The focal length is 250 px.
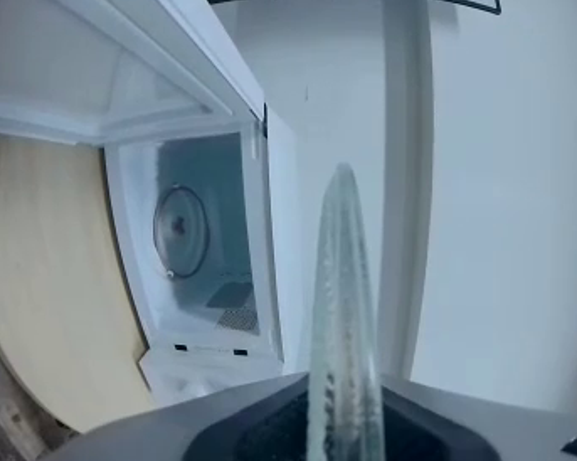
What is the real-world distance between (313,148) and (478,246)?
31.20 inches

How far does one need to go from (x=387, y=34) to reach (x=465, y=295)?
118.3 centimetres

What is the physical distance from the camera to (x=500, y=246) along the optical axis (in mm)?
831

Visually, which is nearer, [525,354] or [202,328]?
[202,328]

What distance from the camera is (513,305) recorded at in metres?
0.856

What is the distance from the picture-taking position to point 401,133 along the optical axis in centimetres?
96.0

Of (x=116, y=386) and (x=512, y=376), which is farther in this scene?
(x=512, y=376)

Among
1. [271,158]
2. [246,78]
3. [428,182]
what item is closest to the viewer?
[246,78]

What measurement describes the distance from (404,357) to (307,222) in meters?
0.814

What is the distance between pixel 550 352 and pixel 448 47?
1.627m

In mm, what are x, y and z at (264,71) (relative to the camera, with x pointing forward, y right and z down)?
(1006, -117, -676)

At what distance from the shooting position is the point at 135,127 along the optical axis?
261 mm

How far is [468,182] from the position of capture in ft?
2.684

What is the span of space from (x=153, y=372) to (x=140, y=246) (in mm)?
208

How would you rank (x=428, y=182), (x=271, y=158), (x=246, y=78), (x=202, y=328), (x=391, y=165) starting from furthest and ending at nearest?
(x=391, y=165)
(x=428, y=182)
(x=202, y=328)
(x=271, y=158)
(x=246, y=78)

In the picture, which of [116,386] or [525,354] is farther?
[525,354]

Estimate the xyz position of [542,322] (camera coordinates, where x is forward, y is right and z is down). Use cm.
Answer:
(84.0, 125.7, 45.3)

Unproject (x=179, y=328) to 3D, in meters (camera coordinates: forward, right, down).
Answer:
(0.391, -0.182, 0.157)

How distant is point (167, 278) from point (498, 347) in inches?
54.81

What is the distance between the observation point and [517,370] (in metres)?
0.898

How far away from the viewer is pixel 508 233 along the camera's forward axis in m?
0.817

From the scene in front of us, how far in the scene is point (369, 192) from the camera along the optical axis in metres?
1.017

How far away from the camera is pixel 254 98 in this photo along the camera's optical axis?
22.9cm
